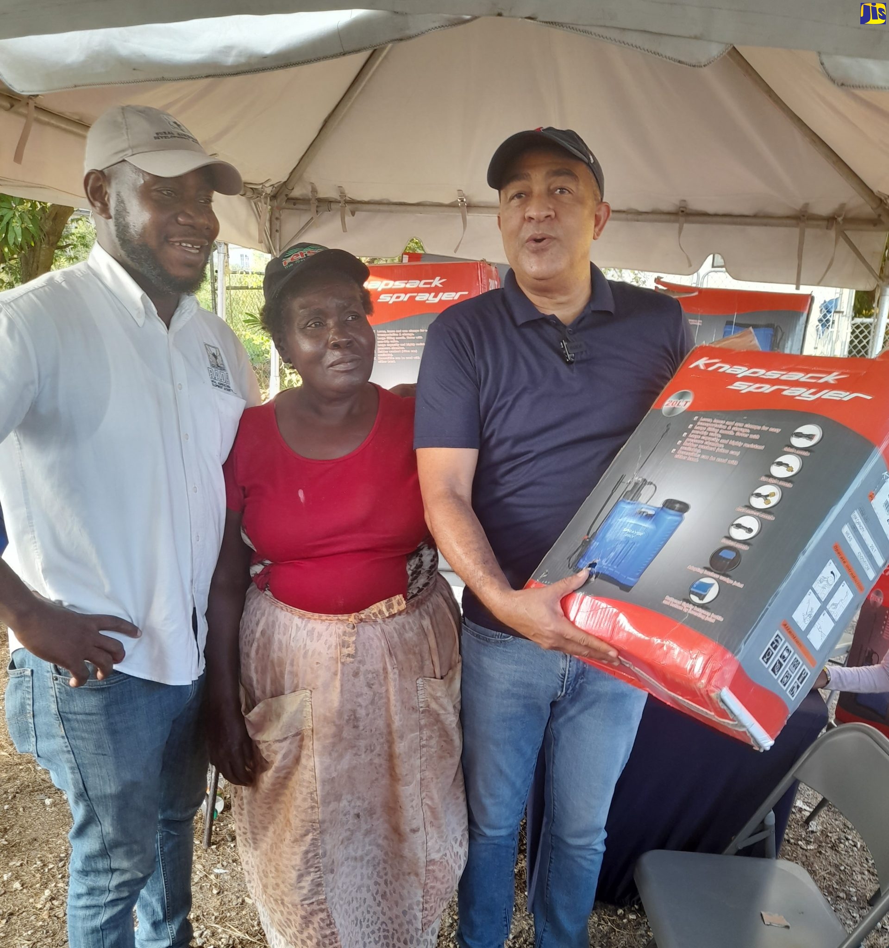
Prompt: How far does the camera sit from the black baseball cap at 548,140?
Response: 1.47 m

Prompt: depth of the beige baseball cap at 153,147
Response: 1.41 m

